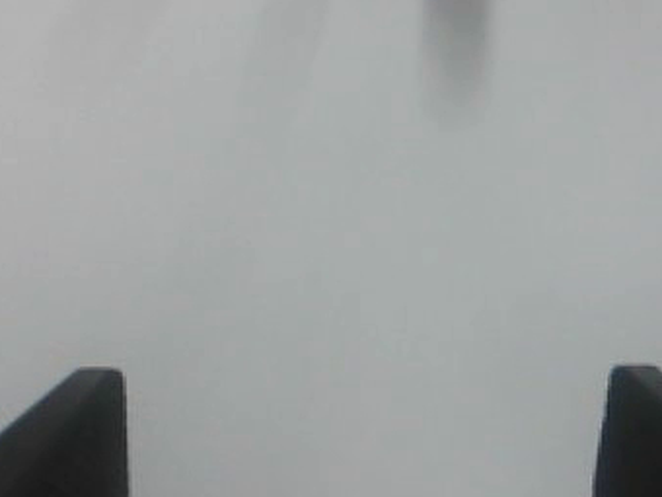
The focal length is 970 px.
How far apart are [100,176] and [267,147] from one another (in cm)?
7.6

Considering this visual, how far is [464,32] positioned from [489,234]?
0.121 metres

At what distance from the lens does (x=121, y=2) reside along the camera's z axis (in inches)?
19.89

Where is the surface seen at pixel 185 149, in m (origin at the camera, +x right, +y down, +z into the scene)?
(-0.067, -0.046, 0.449)

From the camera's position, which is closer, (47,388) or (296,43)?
(47,388)

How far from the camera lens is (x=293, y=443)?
0.369m

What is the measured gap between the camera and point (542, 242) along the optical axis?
16.06 inches

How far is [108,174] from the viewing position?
1.454 feet

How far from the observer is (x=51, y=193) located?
439mm

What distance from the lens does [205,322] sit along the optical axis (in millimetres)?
399

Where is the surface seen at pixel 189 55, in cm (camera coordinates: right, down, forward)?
(-7.0, -9.6, 48.1)

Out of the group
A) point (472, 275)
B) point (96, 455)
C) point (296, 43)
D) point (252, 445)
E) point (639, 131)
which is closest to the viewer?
point (96, 455)

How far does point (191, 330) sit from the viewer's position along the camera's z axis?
397mm

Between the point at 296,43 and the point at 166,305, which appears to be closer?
the point at 166,305

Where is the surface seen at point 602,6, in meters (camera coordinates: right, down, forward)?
(0.137, -0.122, 0.481)

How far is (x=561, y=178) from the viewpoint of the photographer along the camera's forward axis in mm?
425

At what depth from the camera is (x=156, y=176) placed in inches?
17.35

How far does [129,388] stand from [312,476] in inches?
3.17

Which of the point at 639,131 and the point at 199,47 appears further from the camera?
the point at 199,47

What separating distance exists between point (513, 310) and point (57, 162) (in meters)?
0.216

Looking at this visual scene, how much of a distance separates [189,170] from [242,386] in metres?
0.110

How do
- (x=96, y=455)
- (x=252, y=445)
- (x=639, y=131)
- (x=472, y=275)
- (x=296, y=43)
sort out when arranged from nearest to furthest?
1. (x=96, y=455)
2. (x=252, y=445)
3. (x=472, y=275)
4. (x=639, y=131)
5. (x=296, y=43)

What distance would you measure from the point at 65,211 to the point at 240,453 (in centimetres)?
14.0
